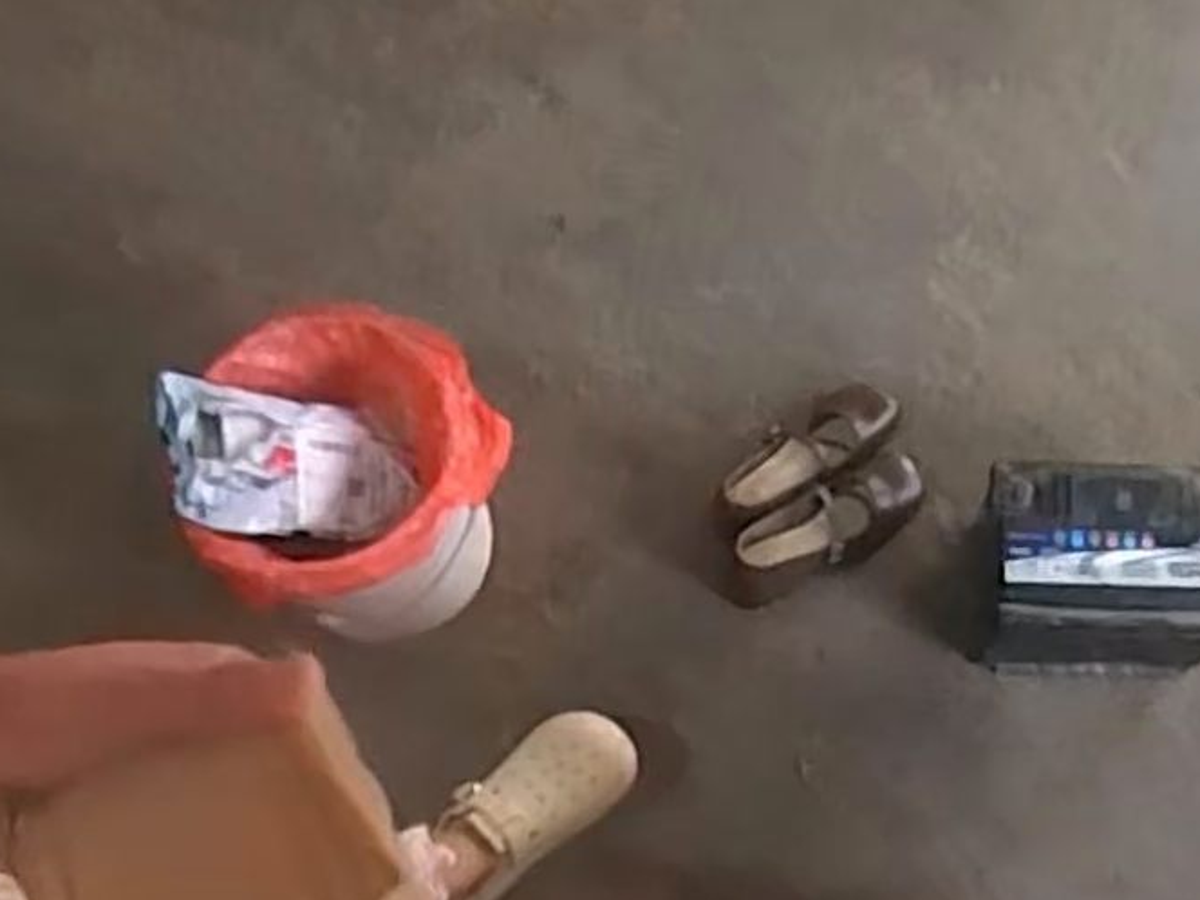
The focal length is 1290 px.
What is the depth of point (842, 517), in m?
1.38
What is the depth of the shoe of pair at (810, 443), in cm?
143.7
